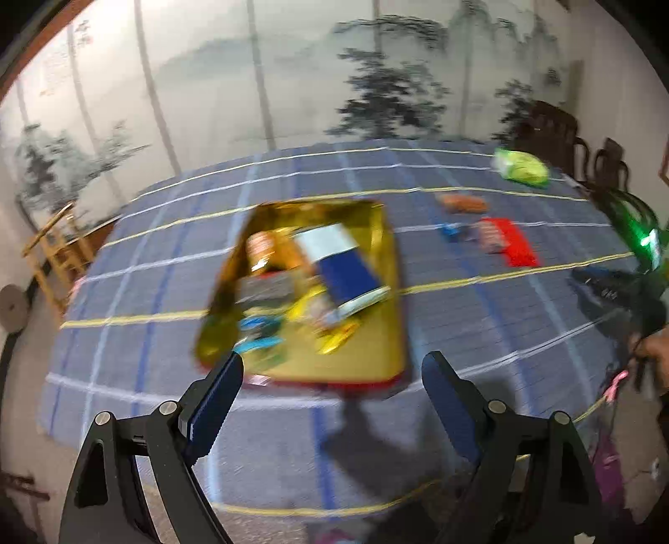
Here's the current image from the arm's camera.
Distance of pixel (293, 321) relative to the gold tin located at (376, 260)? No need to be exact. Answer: approx. 13 cm
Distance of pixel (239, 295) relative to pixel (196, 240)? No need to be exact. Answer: approx. 19 cm
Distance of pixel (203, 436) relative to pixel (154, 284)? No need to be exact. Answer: approx. 34 cm
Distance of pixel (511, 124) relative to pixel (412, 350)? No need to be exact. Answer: approx. 160 cm
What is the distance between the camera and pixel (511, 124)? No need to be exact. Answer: approx. 101 cm
